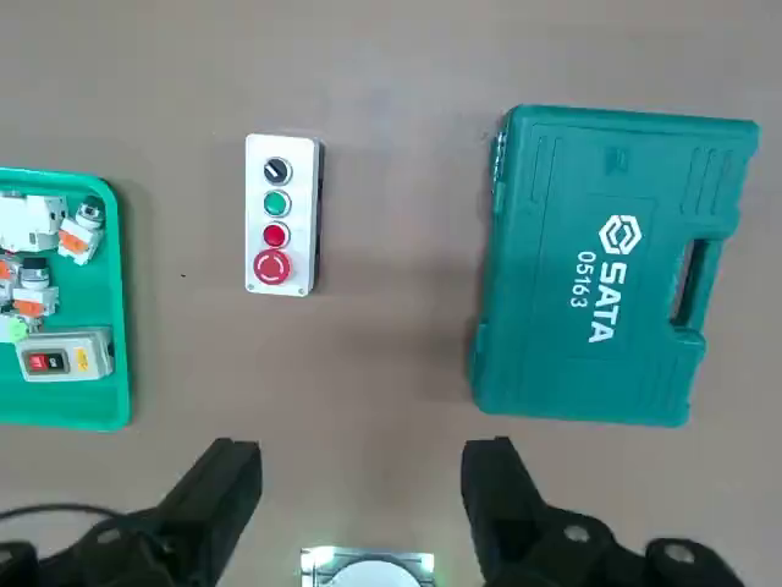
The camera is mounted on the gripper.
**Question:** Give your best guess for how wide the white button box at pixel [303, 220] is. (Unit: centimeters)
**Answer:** Looks like 7.9 centimeters.

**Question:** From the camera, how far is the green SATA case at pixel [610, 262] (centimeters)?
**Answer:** Close to 50.5 centimeters.

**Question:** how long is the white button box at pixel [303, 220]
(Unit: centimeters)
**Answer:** Best guess, 16.7 centimeters.

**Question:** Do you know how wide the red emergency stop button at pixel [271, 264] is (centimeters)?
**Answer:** About 3.9 centimeters, judging by the image.

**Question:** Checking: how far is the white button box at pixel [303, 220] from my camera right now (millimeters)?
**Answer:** Approximately 506 millimeters.

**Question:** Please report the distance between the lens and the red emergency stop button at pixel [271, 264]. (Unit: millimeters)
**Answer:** Roughly 508 millimeters from the viewpoint.

